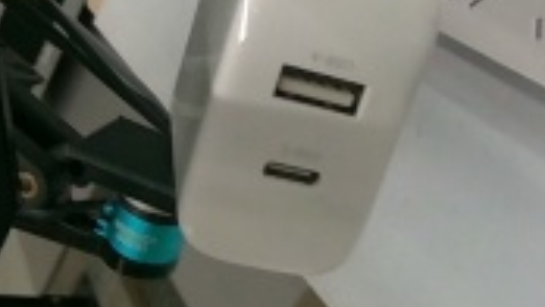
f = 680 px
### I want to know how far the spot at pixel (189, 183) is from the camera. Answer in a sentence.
In camera coordinates, the spot at pixel (189, 183) has a depth of 0.08 meters.

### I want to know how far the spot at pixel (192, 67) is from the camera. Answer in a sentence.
In camera coordinates, the spot at pixel (192, 67) has a depth of 0.09 meters.

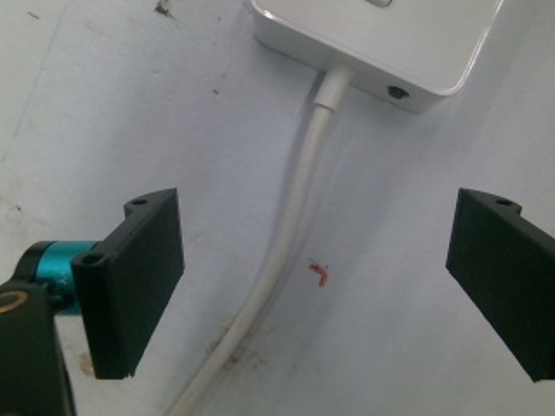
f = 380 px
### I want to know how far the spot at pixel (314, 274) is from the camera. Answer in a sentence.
In camera coordinates, the spot at pixel (314, 274) has a depth of 0.17 meters.

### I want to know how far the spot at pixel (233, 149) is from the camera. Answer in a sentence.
In camera coordinates, the spot at pixel (233, 149) has a depth of 0.17 meters.

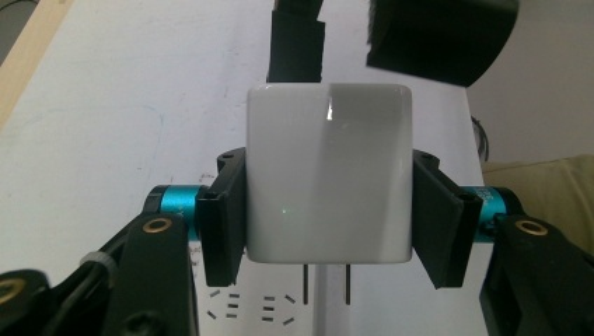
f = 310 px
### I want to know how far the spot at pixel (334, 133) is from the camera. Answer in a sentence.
In camera coordinates, the spot at pixel (334, 133) has a depth of 0.07 meters.

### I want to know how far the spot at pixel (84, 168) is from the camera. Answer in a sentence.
In camera coordinates, the spot at pixel (84, 168) has a depth of 0.31 meters.

